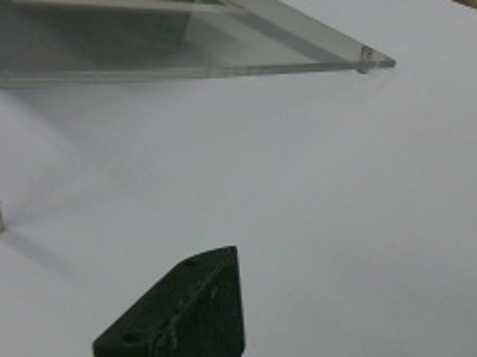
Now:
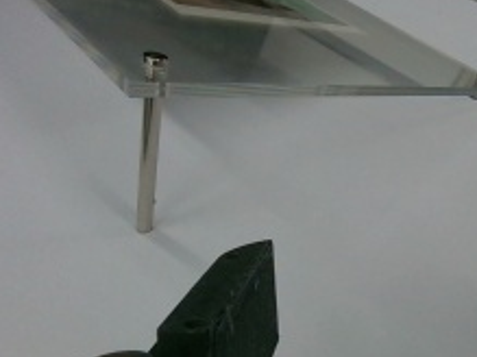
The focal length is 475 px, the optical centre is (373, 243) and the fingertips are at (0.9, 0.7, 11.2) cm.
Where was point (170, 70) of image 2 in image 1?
out of view
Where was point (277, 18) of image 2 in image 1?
[138, 0]
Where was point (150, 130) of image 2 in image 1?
out of view
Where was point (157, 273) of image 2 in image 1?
[17, 278]
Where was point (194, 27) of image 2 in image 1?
[32, 13]
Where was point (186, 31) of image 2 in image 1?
[22, 18]
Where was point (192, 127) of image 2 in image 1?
[46, 117]
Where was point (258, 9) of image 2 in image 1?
out of view
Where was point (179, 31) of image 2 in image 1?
[14, 19]
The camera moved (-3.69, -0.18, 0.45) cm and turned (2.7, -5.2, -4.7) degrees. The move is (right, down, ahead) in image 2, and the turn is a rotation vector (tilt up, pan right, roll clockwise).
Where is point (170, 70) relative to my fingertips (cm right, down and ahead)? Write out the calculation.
In image 1: out of view, so can't triangulate
Depth by eye ≈ 15.7 cm
Right of the camera = (x - centre x) * depth / focal length = (170 - 373) * 15.7 / 475 = -6.7 cm
Down from the camera = (y - centre y) * depth / focal length = (70 - 243) * 15.7 / 475 = -5.7 cm
From the fingertips = (right, down, depth) - fingertips = (-6.7, -5.7, 15.7) - (0.9, 0.7, 11.2) = (-7.6, -6.4, 4.5) cm
Between the fingers? no
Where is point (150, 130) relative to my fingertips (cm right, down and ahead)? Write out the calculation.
In image 1: out of view, so can't triangulate
Depth by eye ≈ 16.4 cm
Right of the camera = (x - centre x) * depth / focal length = (150 - 373) * 16.4 / 475 = -7.7 cm
Down from the camera = (y - centre y) * depth / focal length = (130 - 243) * 16.4 / 475 = -3.9 cm
From the fingertips = (right, down, depth) - fingertips = (-7.7, -3.9, 16.4) - (0.9, 0.7, 11.2) = (-8.6, -4.6, 5.2) cm
Between the fingers? no
